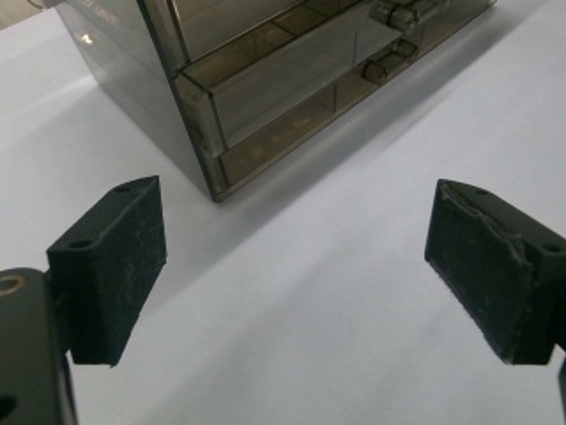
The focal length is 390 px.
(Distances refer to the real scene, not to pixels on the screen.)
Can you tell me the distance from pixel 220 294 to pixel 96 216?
0.284 ft

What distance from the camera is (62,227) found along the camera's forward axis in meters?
0.18

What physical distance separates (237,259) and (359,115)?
4.16 inches

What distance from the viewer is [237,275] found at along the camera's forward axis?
165 millimetres

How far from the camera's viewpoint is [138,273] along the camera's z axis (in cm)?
9.1

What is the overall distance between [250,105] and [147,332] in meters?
0.10

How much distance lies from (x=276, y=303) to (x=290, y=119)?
87mm

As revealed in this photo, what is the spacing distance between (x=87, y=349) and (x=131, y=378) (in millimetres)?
78

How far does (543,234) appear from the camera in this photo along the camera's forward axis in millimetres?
78

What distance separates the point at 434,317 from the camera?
150 millimetres

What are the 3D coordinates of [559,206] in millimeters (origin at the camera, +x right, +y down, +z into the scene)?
(124, -3, 174)

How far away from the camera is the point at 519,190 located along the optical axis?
0.18 meters

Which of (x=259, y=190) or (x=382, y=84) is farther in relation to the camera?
(x=382, y=84)

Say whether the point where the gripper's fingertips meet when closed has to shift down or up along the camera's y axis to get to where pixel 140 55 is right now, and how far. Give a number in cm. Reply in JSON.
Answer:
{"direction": "up", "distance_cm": 5.0}

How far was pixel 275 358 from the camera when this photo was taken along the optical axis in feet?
0.48

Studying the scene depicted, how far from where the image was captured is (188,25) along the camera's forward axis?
11.9cm

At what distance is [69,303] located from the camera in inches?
2.87

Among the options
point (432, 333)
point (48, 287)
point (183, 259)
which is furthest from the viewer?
point (183, 259)

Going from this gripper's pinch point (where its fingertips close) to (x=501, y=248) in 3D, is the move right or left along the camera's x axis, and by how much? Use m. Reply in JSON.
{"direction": "right", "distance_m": 0.043}

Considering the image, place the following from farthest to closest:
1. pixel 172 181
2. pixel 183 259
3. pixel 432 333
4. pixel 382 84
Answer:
1. pixel 382 84
2. pixel 172 181
3. pixel 183 259
4. pixel 432 333

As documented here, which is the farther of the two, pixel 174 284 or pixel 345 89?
pixel 345 89

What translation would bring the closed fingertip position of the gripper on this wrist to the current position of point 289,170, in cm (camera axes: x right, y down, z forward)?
(0.1, -1.6, 8.7)

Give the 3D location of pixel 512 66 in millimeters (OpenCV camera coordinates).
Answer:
(134, -86, 228)

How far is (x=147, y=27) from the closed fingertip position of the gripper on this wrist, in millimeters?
64

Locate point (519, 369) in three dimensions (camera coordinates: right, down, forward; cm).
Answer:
(8.4, 5.6, 13.9)

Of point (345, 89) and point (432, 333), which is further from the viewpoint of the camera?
point (345, 89)

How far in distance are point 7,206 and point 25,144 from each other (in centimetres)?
4.5
